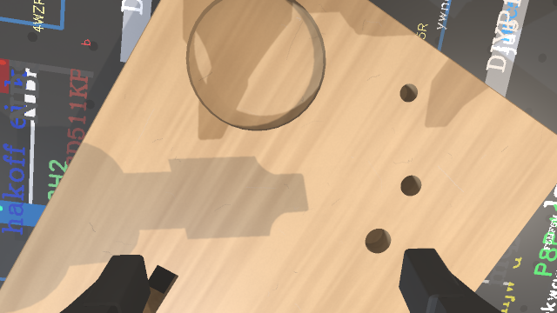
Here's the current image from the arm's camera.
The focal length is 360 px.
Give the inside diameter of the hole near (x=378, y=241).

0.01 m.

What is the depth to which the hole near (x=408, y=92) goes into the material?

0.01 m.

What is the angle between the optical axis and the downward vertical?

10°.

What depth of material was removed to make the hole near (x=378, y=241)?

0.01 m.

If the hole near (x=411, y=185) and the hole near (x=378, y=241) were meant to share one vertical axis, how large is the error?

0.03 m.

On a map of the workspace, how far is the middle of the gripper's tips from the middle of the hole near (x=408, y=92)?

0.07 m.

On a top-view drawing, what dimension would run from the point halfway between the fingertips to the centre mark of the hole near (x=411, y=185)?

0.06 m.

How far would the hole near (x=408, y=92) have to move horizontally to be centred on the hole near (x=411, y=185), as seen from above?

0.04 m.

